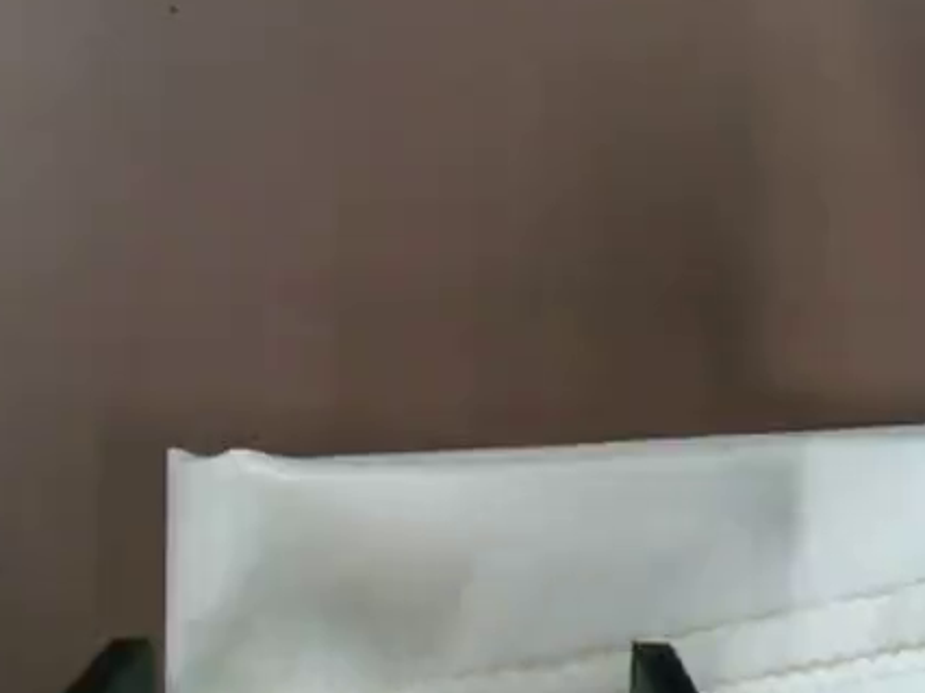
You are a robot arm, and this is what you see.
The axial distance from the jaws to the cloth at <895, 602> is 59mm.
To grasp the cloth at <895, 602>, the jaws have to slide right.
